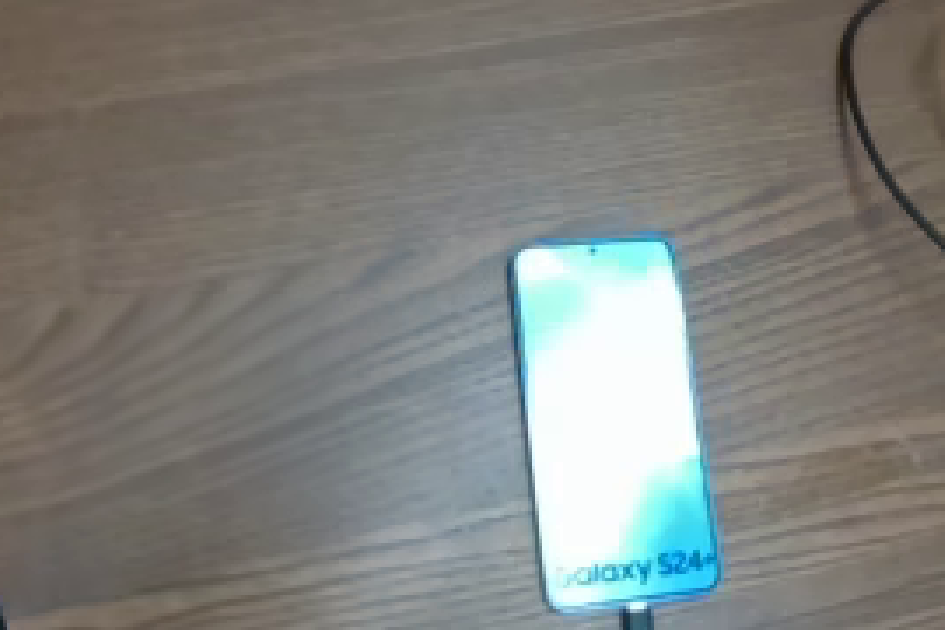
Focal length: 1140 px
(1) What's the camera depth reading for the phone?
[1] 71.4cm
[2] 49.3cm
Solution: [2] 49.3cm
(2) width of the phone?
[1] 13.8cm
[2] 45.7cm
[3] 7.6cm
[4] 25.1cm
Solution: [3] 7.6cm
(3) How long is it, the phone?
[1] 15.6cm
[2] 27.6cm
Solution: [1] 15.6cm
